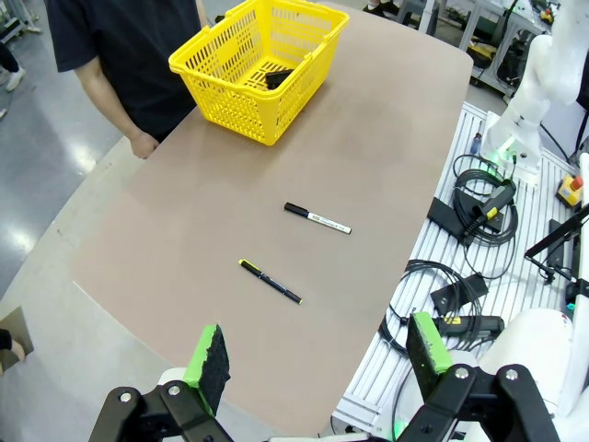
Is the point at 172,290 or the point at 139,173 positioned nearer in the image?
the point at 172,290

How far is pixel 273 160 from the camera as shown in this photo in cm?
69.9

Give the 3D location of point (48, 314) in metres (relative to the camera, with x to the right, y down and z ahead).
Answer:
(-1.289, 0.471, 1.380)

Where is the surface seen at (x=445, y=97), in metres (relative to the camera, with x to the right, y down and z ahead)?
(0.420, -0.351, 0.807)

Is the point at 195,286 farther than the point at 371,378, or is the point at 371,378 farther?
the point at 371,378

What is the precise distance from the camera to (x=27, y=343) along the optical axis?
1301 mm

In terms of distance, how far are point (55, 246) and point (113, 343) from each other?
2.266 feet

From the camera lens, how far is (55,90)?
2.15 meters

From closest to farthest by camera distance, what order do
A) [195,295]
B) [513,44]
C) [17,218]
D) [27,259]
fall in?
[195,295] < [27,259] < [17,218] < [513,44]

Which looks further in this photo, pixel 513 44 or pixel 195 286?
pixel 513 44

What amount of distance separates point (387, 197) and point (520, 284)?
0.47 m

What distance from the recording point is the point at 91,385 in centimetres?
124.6

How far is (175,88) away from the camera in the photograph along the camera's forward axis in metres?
0.83

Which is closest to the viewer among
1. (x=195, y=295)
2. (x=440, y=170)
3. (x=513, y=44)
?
(x=195, y=295)

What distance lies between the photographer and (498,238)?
2.504 ft

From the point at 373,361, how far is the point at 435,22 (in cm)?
258.7

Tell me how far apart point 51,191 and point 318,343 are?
1994mm

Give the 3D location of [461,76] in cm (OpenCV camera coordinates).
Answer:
(51.0, -44.8, 85.3)

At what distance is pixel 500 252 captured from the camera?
768 mm

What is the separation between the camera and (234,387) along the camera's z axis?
50.7cm

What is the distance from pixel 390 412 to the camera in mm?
602

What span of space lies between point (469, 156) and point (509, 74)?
1578 mm

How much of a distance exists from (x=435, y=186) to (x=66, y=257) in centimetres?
177.8
